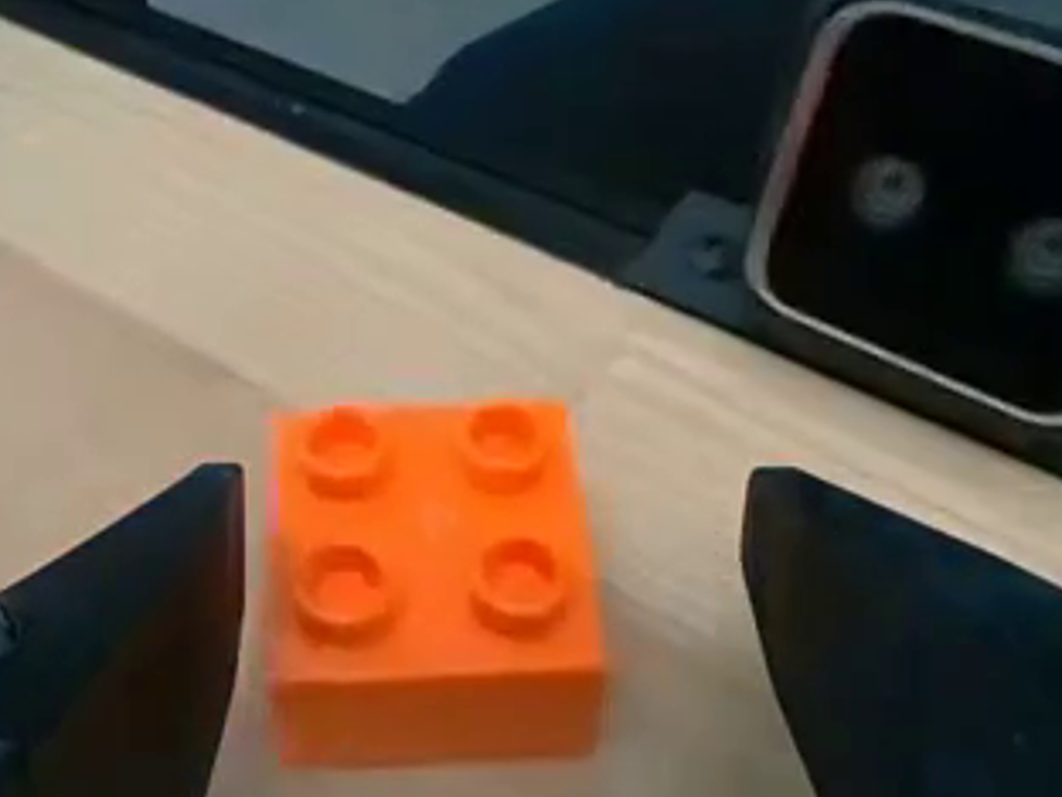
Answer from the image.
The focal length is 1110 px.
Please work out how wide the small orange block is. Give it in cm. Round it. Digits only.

3

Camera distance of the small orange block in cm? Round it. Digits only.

10

